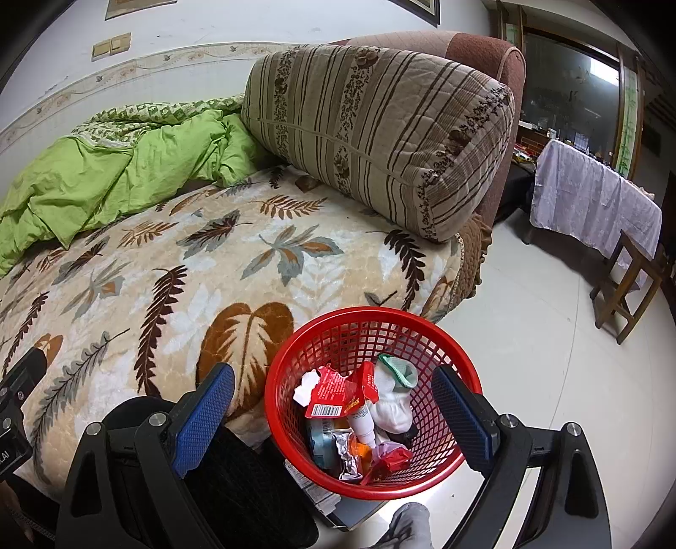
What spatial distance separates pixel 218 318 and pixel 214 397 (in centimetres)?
21.6

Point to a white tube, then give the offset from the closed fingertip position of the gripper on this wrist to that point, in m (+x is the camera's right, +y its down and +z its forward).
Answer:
(363, 424), offset (0.034, 0.121, 0.150)

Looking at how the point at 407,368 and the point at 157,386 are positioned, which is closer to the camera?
the point at 157,386

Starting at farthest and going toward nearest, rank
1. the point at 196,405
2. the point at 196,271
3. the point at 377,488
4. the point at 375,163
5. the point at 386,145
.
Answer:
the point at 375,163 > the point at 386,145 > the point at 196,271 > the point at 377,488 > the point at 196,405

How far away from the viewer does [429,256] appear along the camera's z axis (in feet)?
1.393

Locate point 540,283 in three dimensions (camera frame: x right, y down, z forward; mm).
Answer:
(1116, -44, 1075)

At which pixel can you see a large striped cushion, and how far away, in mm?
(380, 126), 387 mm

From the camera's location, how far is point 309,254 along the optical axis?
1.295ft

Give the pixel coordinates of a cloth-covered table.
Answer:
(591,198)

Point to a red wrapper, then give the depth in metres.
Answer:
(333, 390), 0.277 metres

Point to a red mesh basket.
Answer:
(439, 338)

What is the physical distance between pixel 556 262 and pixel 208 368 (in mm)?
1905

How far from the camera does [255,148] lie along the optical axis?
27.76 inches

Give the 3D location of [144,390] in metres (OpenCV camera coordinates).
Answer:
(-0.203, 0.106, 0.210)

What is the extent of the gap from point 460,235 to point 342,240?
258 millimetres

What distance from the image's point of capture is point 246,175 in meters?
0.686

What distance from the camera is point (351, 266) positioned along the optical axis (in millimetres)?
378

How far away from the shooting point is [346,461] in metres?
0.209

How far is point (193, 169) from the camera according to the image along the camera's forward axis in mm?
659

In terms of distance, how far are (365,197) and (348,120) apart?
16.8 cm

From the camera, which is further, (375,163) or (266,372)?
(375,163)

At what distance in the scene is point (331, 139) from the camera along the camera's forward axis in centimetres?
50.8
